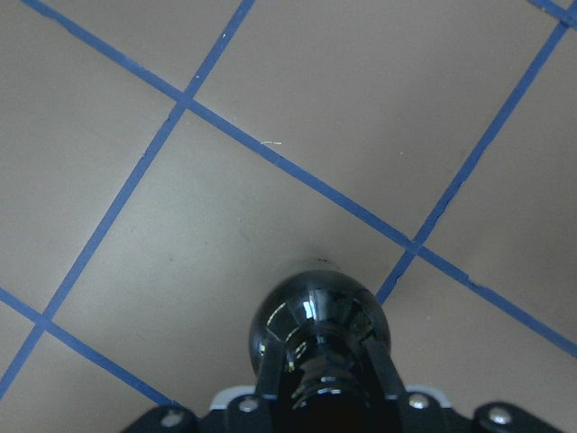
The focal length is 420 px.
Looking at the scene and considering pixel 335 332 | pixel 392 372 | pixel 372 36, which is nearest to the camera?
pixel 392 372

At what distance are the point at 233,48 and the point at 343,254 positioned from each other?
8.15 inches

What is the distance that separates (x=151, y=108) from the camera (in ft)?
1.22

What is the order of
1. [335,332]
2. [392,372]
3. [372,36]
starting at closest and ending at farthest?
[392,372]
[335,332]
[372,36]

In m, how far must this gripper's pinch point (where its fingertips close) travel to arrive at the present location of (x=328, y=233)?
0.21

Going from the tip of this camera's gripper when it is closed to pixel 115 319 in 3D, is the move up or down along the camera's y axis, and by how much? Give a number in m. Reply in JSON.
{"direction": "down", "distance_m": 0.036}

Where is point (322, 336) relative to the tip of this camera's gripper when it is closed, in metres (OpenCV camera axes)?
(0.001, -0.007, 0.015)

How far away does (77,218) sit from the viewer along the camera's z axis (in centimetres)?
37.6

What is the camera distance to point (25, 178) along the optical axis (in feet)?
1.24

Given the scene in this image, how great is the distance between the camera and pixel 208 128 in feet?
1.21

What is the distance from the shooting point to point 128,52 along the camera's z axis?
37.1 centimetres

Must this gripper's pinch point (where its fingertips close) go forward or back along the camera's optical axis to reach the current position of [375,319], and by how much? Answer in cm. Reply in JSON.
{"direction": "forward", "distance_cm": 4.2}

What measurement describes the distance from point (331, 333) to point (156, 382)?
263 mm

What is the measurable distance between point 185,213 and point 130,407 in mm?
184

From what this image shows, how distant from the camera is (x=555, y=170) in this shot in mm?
361

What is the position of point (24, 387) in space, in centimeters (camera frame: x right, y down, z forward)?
(-24.6, 15.8, 38.1)

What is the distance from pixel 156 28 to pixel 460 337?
0.38m

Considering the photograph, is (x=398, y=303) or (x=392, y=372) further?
(x=398, y=303)

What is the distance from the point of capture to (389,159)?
36.5 centimetres

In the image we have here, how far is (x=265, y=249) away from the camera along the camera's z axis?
371 millimetres

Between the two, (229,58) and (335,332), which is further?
(229,58)

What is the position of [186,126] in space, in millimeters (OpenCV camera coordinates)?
(-94, -79, 371)

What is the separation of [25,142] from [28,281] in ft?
0.41

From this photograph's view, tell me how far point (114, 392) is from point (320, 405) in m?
0.32

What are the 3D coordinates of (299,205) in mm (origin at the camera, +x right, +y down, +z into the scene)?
(6, -9, 369)

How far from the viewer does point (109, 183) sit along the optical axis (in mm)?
374
